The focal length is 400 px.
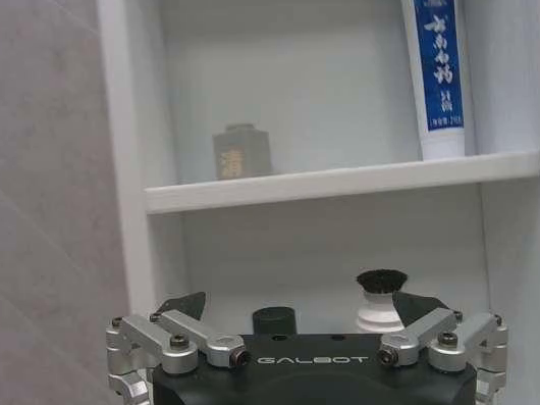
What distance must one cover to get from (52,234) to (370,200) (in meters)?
0.291

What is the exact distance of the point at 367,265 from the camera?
1.175 feet

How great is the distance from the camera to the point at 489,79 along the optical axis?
31.2cm

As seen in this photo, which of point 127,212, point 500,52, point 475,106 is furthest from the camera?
point 475,106

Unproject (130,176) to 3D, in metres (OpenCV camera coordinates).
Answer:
(-0.091, -0.017, 0.264)

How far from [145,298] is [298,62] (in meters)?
0.235

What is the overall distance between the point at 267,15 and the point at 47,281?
0.313 m

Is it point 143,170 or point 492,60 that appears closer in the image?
point 143,170

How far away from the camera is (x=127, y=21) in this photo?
268 mm

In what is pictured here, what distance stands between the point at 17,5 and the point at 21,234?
0.209 meters

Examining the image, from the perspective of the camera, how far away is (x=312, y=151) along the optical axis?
358mm

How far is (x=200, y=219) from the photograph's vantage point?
363 mm

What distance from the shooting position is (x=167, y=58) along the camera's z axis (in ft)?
1.183

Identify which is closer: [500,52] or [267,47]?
[500,52]

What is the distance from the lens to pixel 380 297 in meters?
0.276

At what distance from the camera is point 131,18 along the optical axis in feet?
0.906

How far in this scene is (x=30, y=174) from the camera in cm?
36.8

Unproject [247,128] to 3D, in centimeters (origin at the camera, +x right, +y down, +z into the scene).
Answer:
(-1.8, -5.8, 31.1)

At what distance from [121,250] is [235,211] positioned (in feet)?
0.360

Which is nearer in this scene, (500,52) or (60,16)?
(500,52)

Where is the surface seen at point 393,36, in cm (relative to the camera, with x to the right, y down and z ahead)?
(11.0, -14.7, 35.1)

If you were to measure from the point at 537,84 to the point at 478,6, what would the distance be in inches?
3.82

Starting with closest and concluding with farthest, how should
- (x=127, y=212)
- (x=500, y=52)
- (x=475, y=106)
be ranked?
(x=127, y=212) < (x=500, y=52) < (x=475, y=106)
